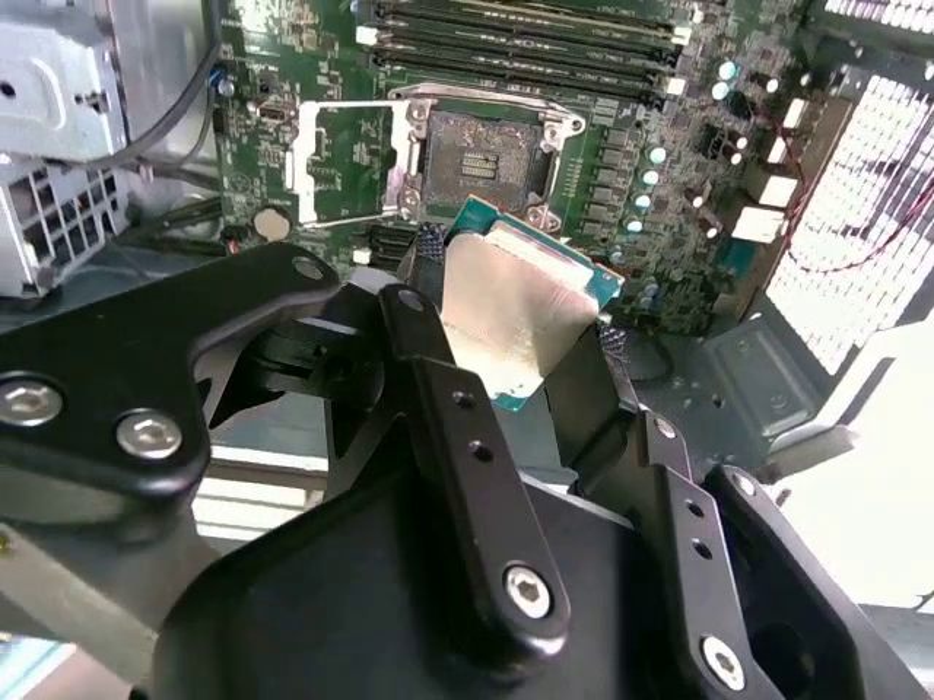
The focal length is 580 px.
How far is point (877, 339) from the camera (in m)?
0.217
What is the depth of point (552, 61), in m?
0.283
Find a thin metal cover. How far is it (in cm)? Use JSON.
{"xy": [514, 320], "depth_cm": 15.0}
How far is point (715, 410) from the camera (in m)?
0.295
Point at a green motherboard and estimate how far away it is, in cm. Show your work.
Location: (594, 117)
Edge pixels: (221, 166), (745, 166)
Apparent size = 745 − 221 = 524 px
Real size ≈ 28.6 cm
Depth = focal length × real size ÷ apparent size = 580 × 28.6 ÷ 524 = 31.7 cm
